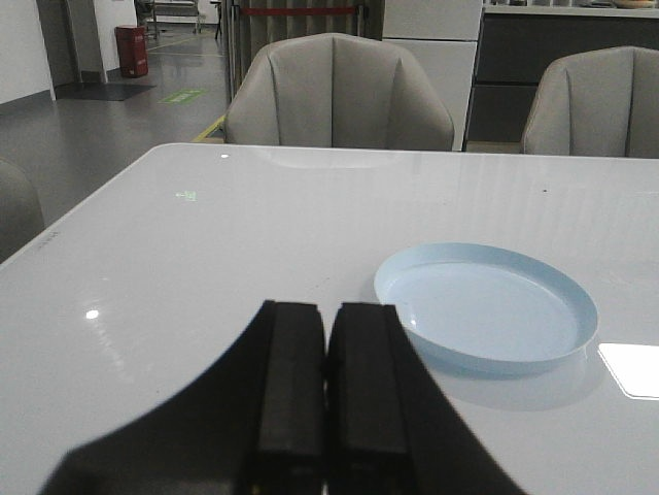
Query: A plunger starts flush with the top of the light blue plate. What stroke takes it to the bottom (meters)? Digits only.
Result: 0.014
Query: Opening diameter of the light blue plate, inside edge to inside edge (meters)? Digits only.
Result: 0.188
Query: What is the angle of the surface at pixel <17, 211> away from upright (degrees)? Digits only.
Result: 10
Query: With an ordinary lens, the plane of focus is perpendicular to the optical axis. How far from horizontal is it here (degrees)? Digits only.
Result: 63
